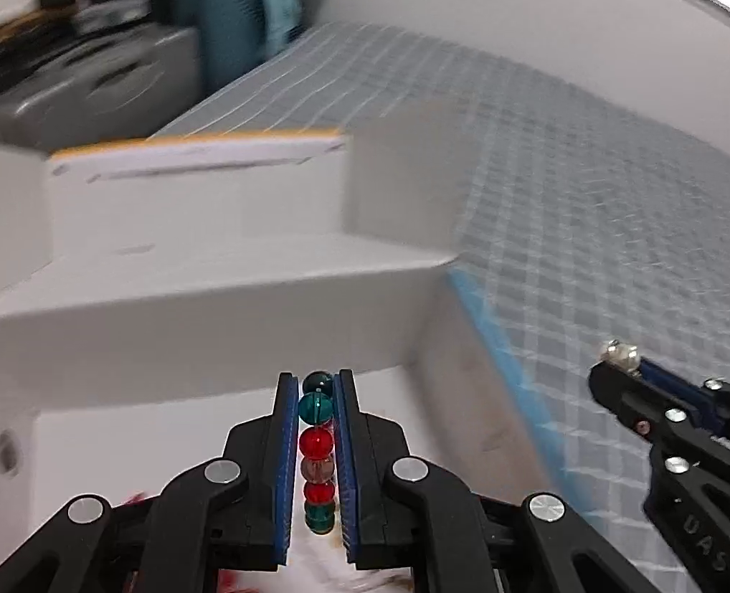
How far is the point at (312, 271) from me, looking through this camera?
Looks like 26.8 cm.
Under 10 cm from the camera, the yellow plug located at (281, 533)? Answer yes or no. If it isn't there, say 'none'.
none
camera to the box located at (201, 307) distance pls
If it isn't there, say 'none'.
That's 25.4 cm.
I'd like to know the distance between the point at (125, 452) and the point at (546, 455).
The distance is about 28.4 cm.
